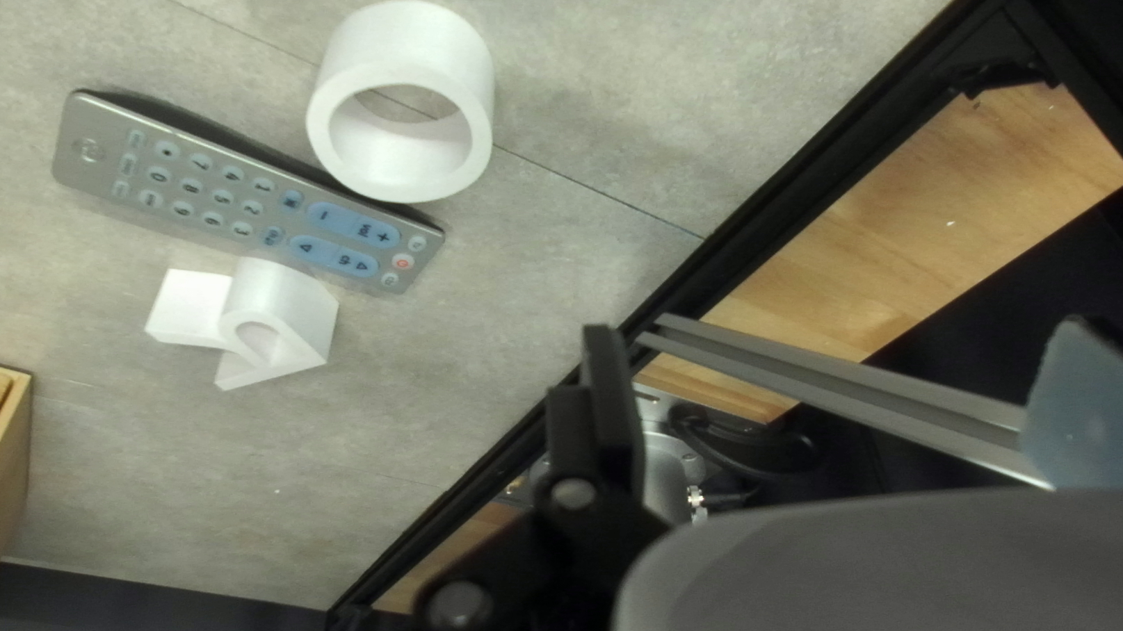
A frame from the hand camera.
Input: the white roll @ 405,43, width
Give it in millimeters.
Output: Around 62 millimetres, I'd say.
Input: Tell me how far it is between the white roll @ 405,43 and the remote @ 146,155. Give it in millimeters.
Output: Estimated: 116 millimetres.
